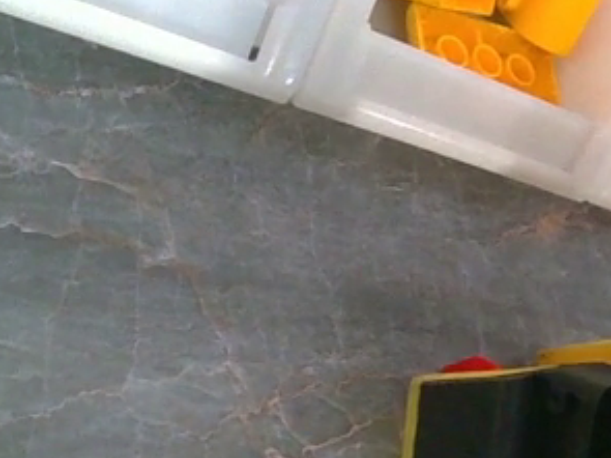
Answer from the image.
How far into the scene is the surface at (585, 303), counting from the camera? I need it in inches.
12.4 in

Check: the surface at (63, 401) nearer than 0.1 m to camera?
No

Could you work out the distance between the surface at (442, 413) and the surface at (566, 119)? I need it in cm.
12.2 cm

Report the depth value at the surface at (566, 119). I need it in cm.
27.5 cm

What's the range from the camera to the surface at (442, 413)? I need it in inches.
8.2 in

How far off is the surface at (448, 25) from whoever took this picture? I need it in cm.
29.7 cm

